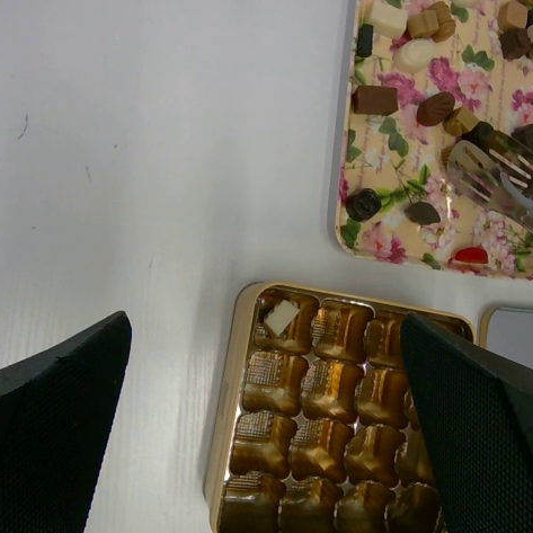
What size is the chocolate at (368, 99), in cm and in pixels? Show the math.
Physical size ≈ 3.8 cm
Endpoints: (353, 99), (397, 101)
Apparent size = √((397 − 353)² + (101 − 99)²) = 44 px
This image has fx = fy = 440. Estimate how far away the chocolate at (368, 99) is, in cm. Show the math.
Depth = focal length × physical size / apparent size = 440 × 3.8 / 44 = 38.0 cm
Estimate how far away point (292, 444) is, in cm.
33.7
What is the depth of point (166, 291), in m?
0.333
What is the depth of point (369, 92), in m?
0.367
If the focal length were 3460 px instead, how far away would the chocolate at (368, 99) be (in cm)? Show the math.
Depth = focal length × physical size / apparent size = 3460 × 3.8 / 44 = 298.8 cm
